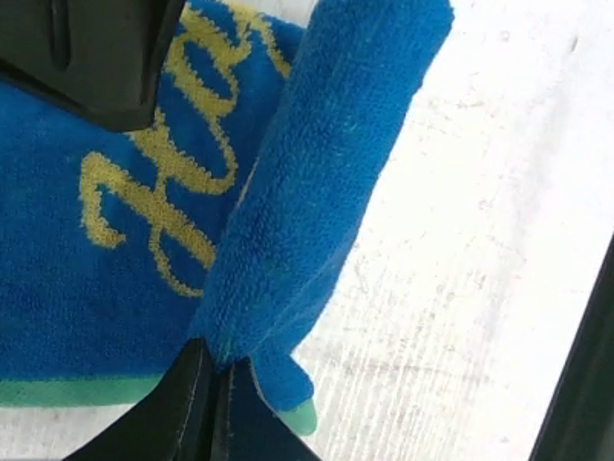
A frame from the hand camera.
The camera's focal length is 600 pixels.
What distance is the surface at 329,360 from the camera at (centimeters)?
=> Roughly 22.8 centimeters.
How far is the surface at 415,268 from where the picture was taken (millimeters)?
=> Somewhere near 240 millimeters.
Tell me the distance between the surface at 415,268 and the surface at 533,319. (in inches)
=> The distance is about 2.6 inches.
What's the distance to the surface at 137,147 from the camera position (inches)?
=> Approximately 7.0 inches.
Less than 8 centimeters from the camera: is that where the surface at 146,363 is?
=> nope
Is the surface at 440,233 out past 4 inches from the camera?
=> yep
